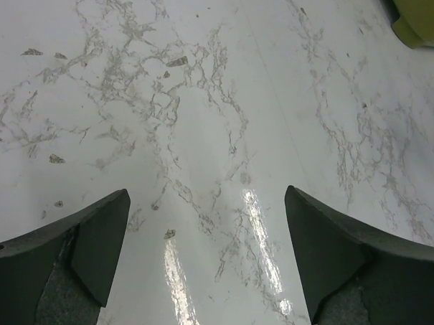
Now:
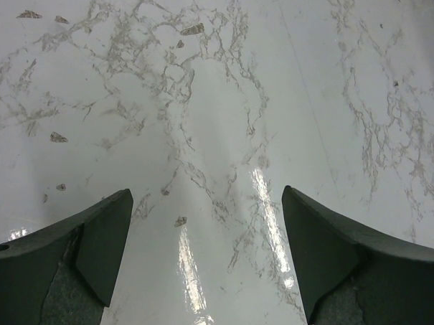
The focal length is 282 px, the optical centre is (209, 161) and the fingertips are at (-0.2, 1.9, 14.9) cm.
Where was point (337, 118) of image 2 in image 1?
[312, 137]
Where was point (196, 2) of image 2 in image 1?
[180, 38]
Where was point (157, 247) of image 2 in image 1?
[148, 259]
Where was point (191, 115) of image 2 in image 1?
[178, 137]
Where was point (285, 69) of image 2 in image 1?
[262, 95]
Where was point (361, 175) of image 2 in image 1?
[337, 188]
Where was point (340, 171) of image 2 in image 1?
[317, 186]
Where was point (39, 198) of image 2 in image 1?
[37, 214]
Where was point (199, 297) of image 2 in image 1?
[189, 306]
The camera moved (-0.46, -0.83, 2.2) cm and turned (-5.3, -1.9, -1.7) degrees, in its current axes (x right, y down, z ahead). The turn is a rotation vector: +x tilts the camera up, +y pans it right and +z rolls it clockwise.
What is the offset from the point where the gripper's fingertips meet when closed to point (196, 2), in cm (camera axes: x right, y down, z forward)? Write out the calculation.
Match in image 1: (180, 38)
Lens distortion: small
Without the rotation = (180, 38) rotated by (5.3, 1.9, 1.7) degrees = (193, 5)
Disparity in x = 193 - 196 = -3 px, too small to triangulate
Estimated depth ≈ 26.0 cm
Right of the camera ≈ -1.1 cm
Down from the camera ≈ -14.8 cm
Offset = (right, down, depth) - fingertips = (-1.1, -14.8, 26.0) - (-0.2, 1.9, 14.9) = (-0.9, -16.7, 11.1) cm
Between the fingers? no
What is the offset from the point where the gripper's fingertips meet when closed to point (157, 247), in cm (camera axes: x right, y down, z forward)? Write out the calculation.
Match in image 1: (148, 259)
Lens distortion: small
Without the rotation = (148, 259) rotated by (5.3, 1.9, 1.7) degrees = (157, 228)
Disparity in y = 228 - 247 = -19 px
Pixels from centre = 228 - 161 = 67 px
Depth = (focal length · move down - pixels from centre · move ahead) / disparity = (282 · (-0.83) - 67 · 2.2) / (-19) = (-234.06 - 147.4) / (-19) = -381.46 / (-19) = 20.1 cm
Right of the camera = (x - centre x) · depth / focal length = (157 - 209) · 20.1 / 282 = -3.7 cm
Down from the camera = (y - centre y) · depth / focal length = (247 - 161) · 20.1 / 282 = 6.1 cm
Offset = (right, down, depth) - fingertips = (-3.7, 6.1, 20.1) - (-0.2, 1.9, 14.9) = (-3.5, 4.2, 5.2) cm
Between the fingers? no
